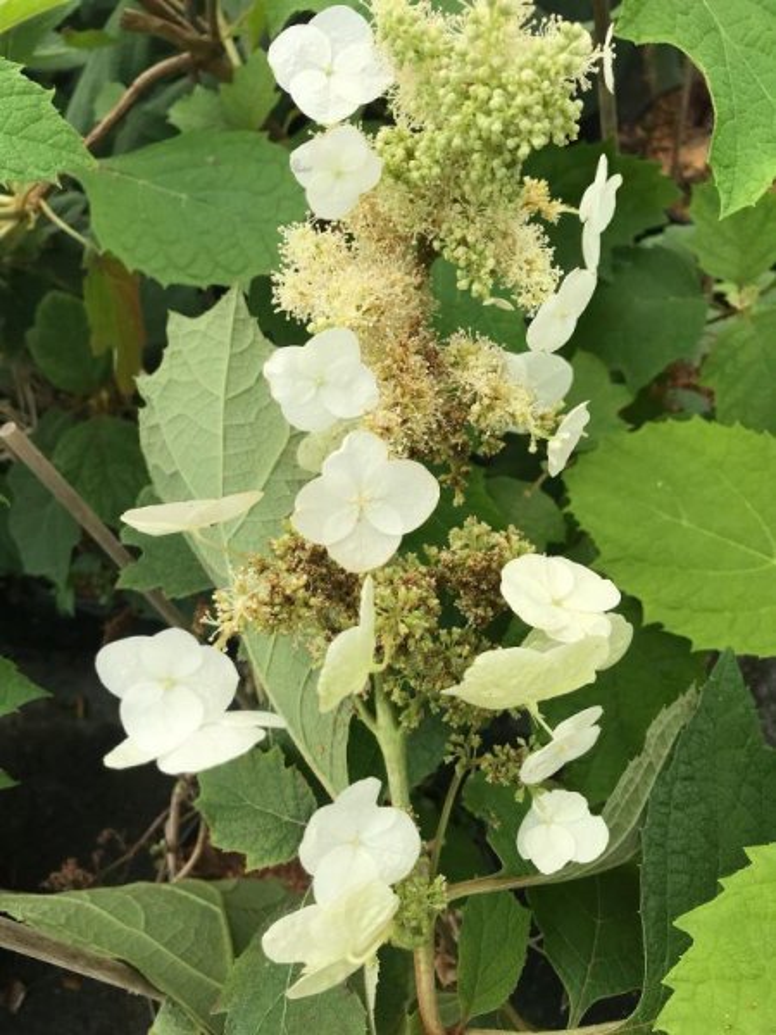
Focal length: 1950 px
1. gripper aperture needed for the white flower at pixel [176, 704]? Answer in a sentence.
To grasp the white flower at pixel [176, 704], the gripper must open about 4.0 centimetres.
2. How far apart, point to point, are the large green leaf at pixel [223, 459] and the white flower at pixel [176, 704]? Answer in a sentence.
The real-world distance between the large green leaf at pixel [223, 459] and the white flower at pixel [176, 704] is approximately 14.0 centimetres.
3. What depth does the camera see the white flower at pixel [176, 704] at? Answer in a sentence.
The depth at the white flower at pixel [176, 704] is 43.8 centimetres.
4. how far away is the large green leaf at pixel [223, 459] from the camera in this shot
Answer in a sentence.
The large green leaf at pixel [223, 459] is at a depth of 56.5 centimetres.
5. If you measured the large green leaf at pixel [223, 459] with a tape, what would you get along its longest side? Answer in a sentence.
The longest measurement of the large green leaf at pixel [223, 459] is around 14.4 centimetres.
